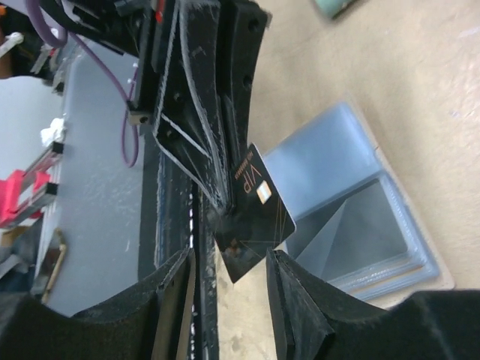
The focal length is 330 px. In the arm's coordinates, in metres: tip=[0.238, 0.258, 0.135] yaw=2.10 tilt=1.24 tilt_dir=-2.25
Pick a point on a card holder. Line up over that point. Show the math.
Card holder: at (361, 226)
Going straight down, the gripper lands at: (341, 275)
Offset right in the picture ≈ 0.018 m
Offset up in the picture ≈ 0.030 m
Picture right, in the arm's axes = (cos(yaw), sin(yaw)) = (cos(2.10), sin(2.10)) = (-0.505, 0.863)
Picture up, in the arm's axes = (-sin(yaw), cos(yaw)) = (-0.863, -0.505)
Move = offset right × picture right + offset up × picture up = 0.018 × (-0.505, 0.863) + 0.030 × (-0.863, -0.505) = (-0.035, 0.000) m
Goal = tip + move = (0.238, 0.258) + (-0.035, 0.000) = (0.203, 0.258) m
Length of the move = √((-0.035)² + 0.000²) = 0.035 m
Already lined up (within 0.02 m)? 0.035 ≥ 0.02, so no
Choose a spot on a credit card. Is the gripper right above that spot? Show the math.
Credit card: at (259, 213)
Going straight down, the gripper lands at: (341, 275)
Offset right in the picture ≈ -0.004 m
Offset up in the picture ≈ 0.029 m
Picture right, in the arm's axes = (cos(yaw), sin(yaw)) = (cos(2.10), sin(2.10)) = (-0.505, 0.863)
Picture up, in the arm's axes = (-sin(yaw), cos(yaw)) = (-0.863, -0.505)
Move = offset right × picture right + offset up × picture up = -0.004 × (-0.505, 0.863) + 0.029 × (-0.863, -0.505) = (-0.023, -0.018) m
Goal = tip + move = (0.238, 0.258) + (-0.023, -0.018) = (0.215, 0.240) m
Length of the move = √((-0.023)² + (-0.018)²) = 0.029 m
Lined up (within 0.02 m)? 0.029 ≥ 0.02, so no
